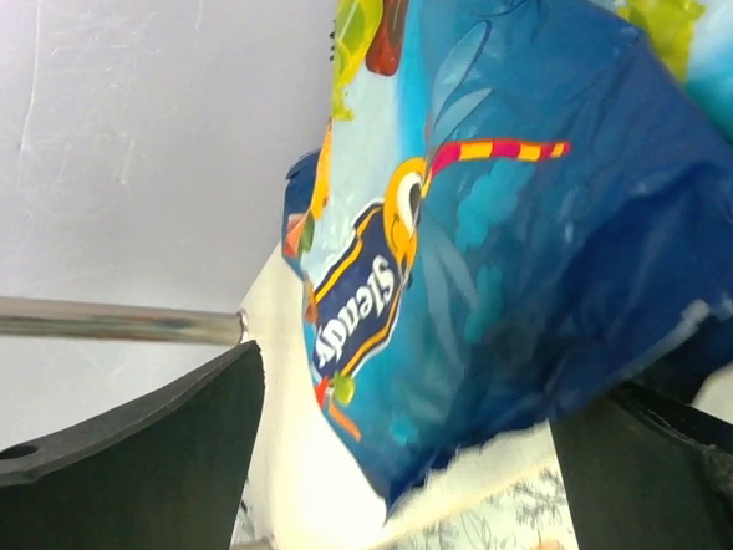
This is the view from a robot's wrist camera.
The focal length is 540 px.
**Question:** which one closer to camera, the white board at [296, 457] or the blue bag at [520, 233]? Reply in plain English.
**Answer:** Between the white board at [296, 457] and the blue bag at [520, 233], the one closer to the camera is the blue bag.

**Question:** Give me the range from the camera to the spot at pixel [494, 45]. [cm] Roughly is fine. Reply in plain English.
**Answer:** The spot at pixel [494, 45] has a depth from the camera of 11 cm.

**Question:** As seen in the photo, which lies farther from the camera: the spot at pixel [667, 518] or the spot at pixel [77, 46]? Reply in plain English.
**Answer:** Of the spot at pixel [667, 518] and the spot at pixel [77, 46], the one farther from the camera is the spot at pixel [77, 46].

**Question:** Order the spot at pixel [356, 345] and the spot at pixel [189, 139] by distance to the camera: which is closest? Reply in plain English.
**Answer:** In the comparison between the spot at pixel [356, 345] and the spot at pixel [189, 139], the closer to the camera is the spot at pixel [356, 345].

**Question:** distance from camera to the spot at pixel [629, 29] in cm? Roughly is fine. Reply in plain English.
**Answer:** The photo places the spot at pixel [629, 29] at a depth of 9 cm.

**Question:** Tell me the distance from the viewpoint to the spot at pixel [454, 361]. [cm] Roughly is fine. Reply in plain English.
**Answer:** The spot at pixel [454, 361] lies at roughly 13 cm from the camera.

